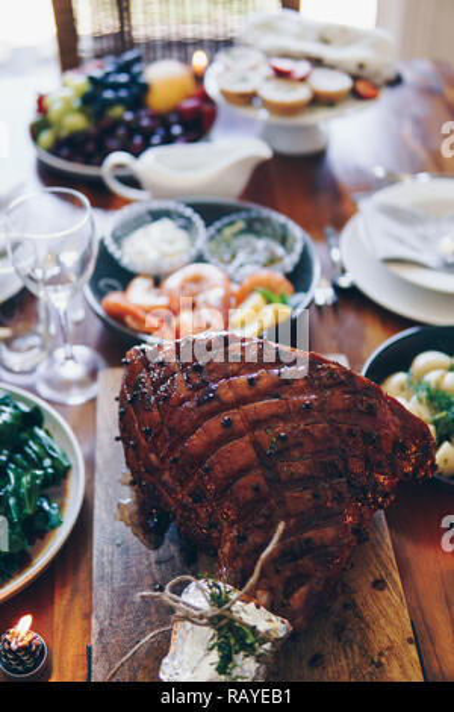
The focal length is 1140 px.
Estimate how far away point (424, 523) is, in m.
1.092
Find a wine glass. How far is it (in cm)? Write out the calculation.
Pixel: (56, 279)
Opposite edges: (46, 188), (73, 403)
Apparent size = sqrt((73 - 46)^2 + (403 - 188)^2) = 217 px
True size ≈ 22.6 cm
Distance = focal length * true size / apparent size = 1140 * 22.6 / 217 = 118.7 cm
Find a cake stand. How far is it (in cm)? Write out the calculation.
Pixel: (288, 128)
Opposite edges: (208, 93), (373, 103)
Apparent size = sqrt((373 - 208)^2 + (103 - 93)^2) = 165 px
True size ≈ 23.0 cm
Distance = focal length * true size / apparent size = 1140 * 23.0 / 165 = 158.9 cm
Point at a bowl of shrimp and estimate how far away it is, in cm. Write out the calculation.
Pixel: (206, 287)
Opposite edges: (88, 302), (318, 271)
Apparent size = sqrt((318 - 88)^2 + (302 - 271)^2) = 232 px
True size ≈ 25.8 cm
Distance = focal length * true size / apparent size = 1140 * 25.8 / 232 = 126.8 cm
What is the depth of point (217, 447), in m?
1.000
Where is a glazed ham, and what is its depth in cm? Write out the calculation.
Pixel: (268, 459)
Opposite edges: (123, 380), (371, 514)
Apparent size = sqrt((371 - 123)^2 + (514 - 380)^2) = 282 px
True size ≈ 24.7 cm
Distance = focal length * true size / apparent size = 1140 * 24.7 / 282 = 99.9 cm
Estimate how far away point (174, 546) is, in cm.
106.2
